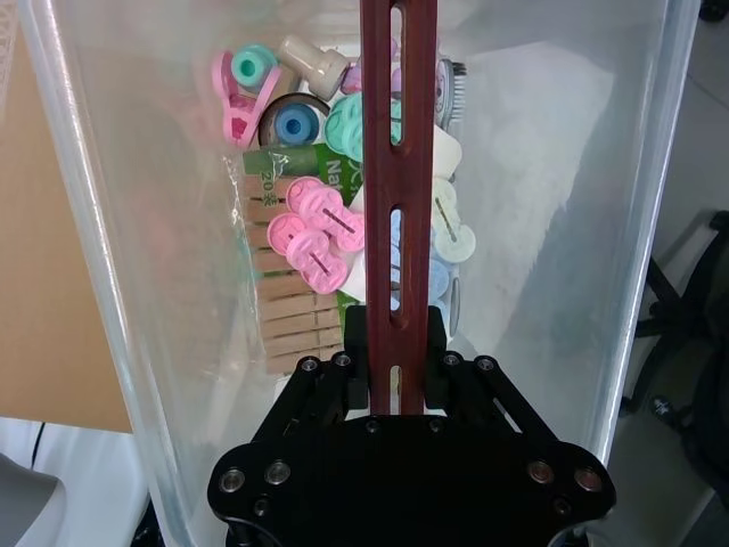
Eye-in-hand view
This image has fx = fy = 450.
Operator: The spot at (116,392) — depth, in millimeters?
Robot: 478 millimeters
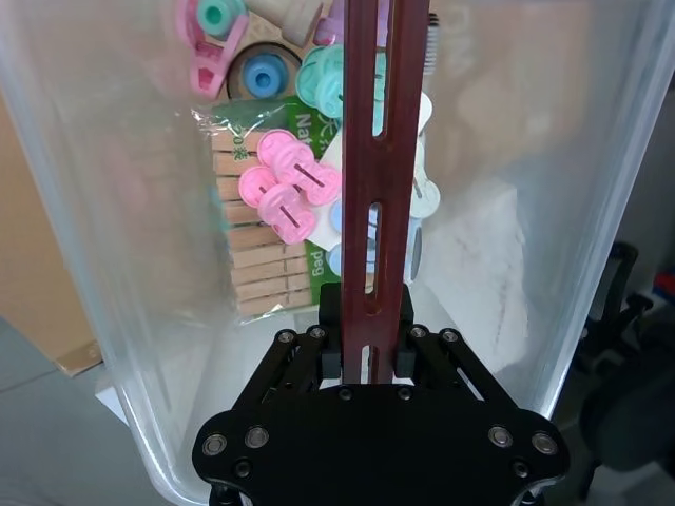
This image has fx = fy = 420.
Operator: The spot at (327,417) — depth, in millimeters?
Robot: 116 millimeters
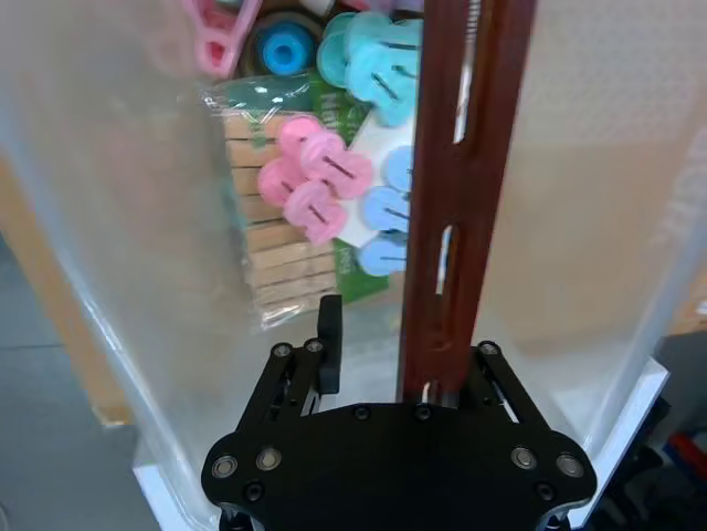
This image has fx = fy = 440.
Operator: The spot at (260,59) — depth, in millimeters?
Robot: 211 millimeters
